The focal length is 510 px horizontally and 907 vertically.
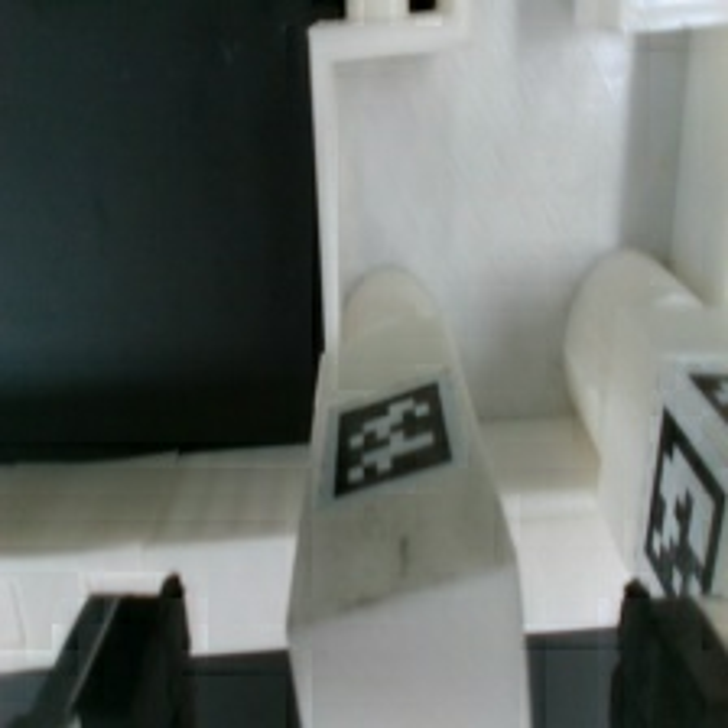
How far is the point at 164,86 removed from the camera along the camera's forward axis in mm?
140

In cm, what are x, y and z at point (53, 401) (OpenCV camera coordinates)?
(-9.7, 0.8, 15.8)

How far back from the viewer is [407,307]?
0.134 metres

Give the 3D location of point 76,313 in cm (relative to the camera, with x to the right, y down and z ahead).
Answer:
(-8.7, -0.7, 15.3)

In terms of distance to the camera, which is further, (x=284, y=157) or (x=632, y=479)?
(x=284, y=157)

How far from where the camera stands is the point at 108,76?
0.457ft

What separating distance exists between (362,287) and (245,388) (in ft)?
0.135

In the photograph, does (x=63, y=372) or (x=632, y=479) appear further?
(x=63, y=372)

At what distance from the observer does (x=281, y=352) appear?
156mm

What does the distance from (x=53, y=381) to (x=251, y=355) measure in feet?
0.198

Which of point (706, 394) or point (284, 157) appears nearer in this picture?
point (706, 394)

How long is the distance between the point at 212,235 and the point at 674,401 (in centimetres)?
11.8

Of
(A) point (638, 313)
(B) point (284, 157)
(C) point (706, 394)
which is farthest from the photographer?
(B) point (284, 157)

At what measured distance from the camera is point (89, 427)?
0.524 ft

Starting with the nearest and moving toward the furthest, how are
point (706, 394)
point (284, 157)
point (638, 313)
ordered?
point (706, 394), point (638, 313), point (284, 157)

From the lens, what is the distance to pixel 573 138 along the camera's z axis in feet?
0.472

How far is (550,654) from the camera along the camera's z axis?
0.590 feet

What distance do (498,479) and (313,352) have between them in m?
0.058

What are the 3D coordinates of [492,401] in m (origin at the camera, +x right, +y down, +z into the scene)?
(0.038, 0.008, 0.160)

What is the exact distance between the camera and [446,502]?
0.078 meters

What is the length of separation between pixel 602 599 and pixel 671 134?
0.075 metres

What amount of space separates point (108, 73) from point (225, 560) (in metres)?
0.081

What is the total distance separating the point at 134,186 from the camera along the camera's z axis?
14.5 cm
